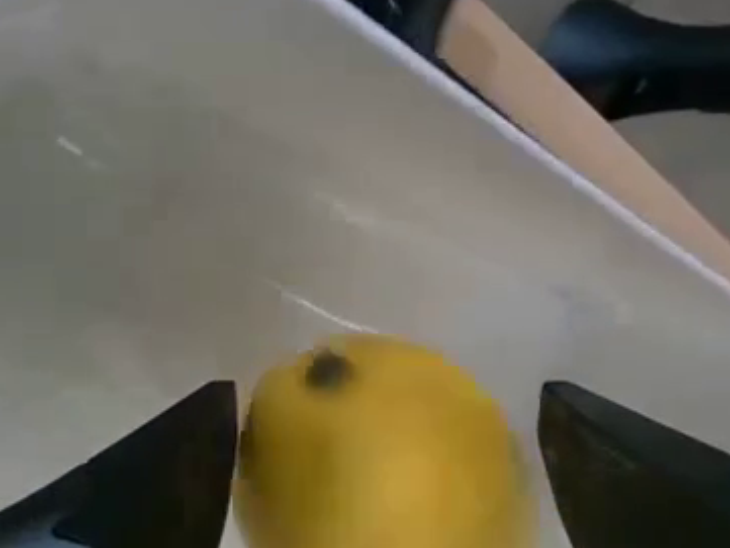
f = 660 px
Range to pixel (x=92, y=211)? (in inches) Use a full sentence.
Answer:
The distance from the camera to pixel (x=92, y=211) is 4.7 in.
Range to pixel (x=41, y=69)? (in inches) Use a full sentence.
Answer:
The distance from the camera to pixel (x=41, y=69) is 4.4 in.
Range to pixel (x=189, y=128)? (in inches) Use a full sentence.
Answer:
The distance from the camera to pixel (x=189, y=128) is 4.9 in.
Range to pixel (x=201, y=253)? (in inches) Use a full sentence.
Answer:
The distance from the camera to pixel (x=201, y=253) is 5.2 in.
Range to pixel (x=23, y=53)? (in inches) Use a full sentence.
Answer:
The distance from the camera to pixel (x=23, y=53) is 4.3 in.
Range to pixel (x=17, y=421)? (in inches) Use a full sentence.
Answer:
The distance from the camera to pixel (x=17, y=421) is 4.8 in.
